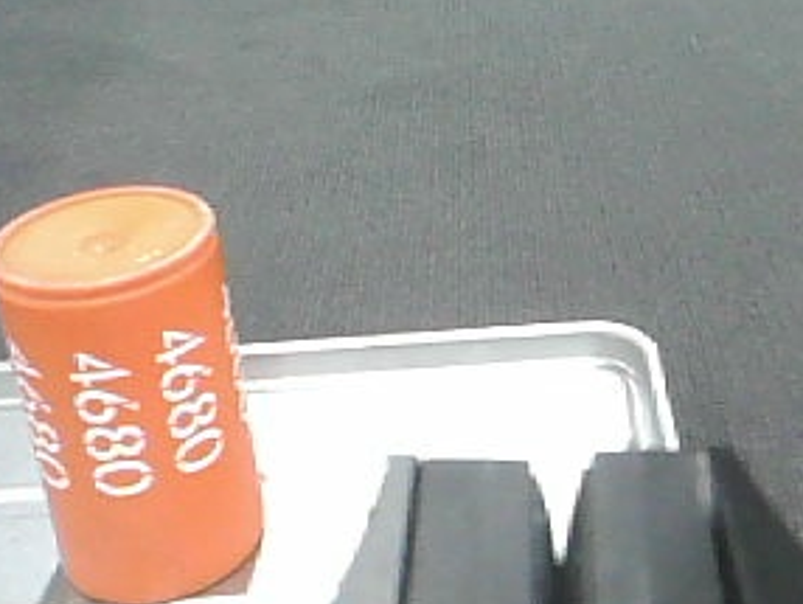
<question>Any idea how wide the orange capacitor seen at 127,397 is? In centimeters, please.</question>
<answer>4.2</answer>
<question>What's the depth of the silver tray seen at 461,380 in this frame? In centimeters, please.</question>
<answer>37.6</answer>
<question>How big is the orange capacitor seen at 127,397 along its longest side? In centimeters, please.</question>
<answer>9.1</answer>
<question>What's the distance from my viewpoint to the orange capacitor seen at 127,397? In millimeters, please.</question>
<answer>282</answer>
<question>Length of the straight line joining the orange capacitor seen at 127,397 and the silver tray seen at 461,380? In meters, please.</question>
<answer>0.113</answer>
